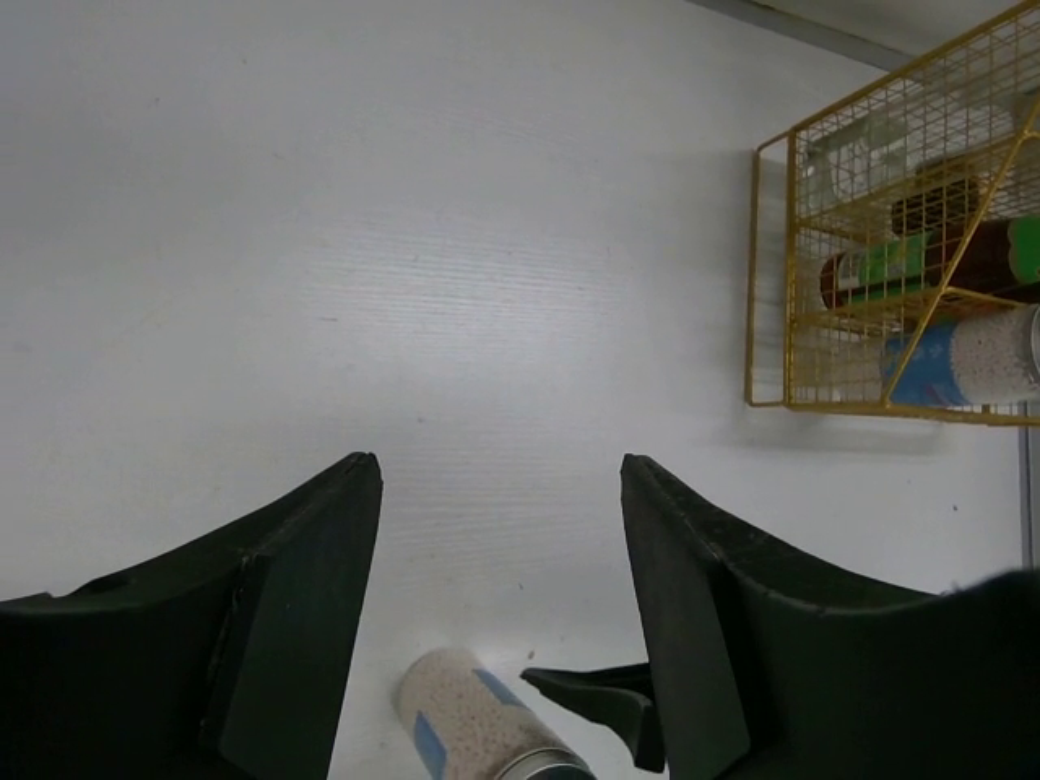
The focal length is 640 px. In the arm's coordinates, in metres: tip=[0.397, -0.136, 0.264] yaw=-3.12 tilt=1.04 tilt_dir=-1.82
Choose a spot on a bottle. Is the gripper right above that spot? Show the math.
Bottle: pixel (998, 264)
Where the gripper would land: (341, 461)
Offset right in the picture ≈ 0.367 m
Offset up in the picture ≈ 0.117 m
Picture right, in the arm's axes = (cos(yaw), sin(yaw)) = (cos(-3.12), sin(-3.12)) = (-1.000, -0.022)
Picture up, in the arm's axes = (-sin(yaw), cos(yaw)) = (0.022, -1.000)
Move = offset right · picture right + offset up · picture up = 0.367 · (-1.000, -0.022) + 0.117 · (0.022, -1.000) = (-0.364, -0.125) m
Goal = tip + move = (0.397, -0.136) + (-0.364, -0.125) = (0.033, -0.261) m
Distance to move = √((-0.364)² + (-0.125)²) = 0.385 m
Lined up (within 0.02 m)? 0.385 ≥ 0.02, so no
